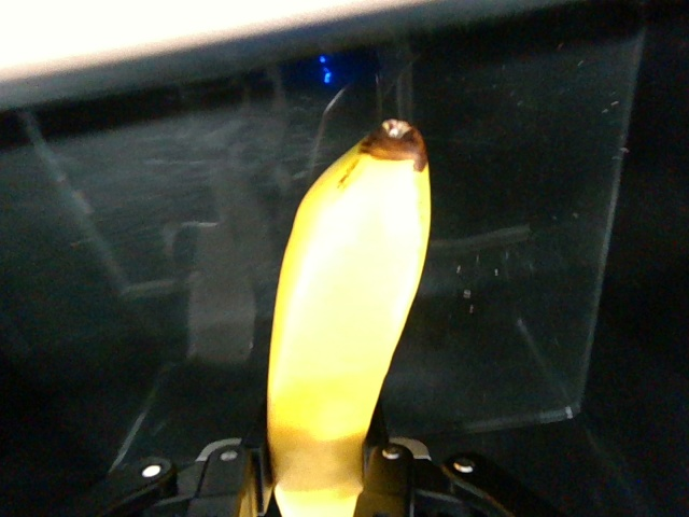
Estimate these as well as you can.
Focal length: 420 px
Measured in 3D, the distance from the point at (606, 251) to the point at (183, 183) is 19.5 centimetres.
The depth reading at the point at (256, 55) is 15.1 centimetres.
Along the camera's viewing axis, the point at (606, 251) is 19.6 centimetres out.
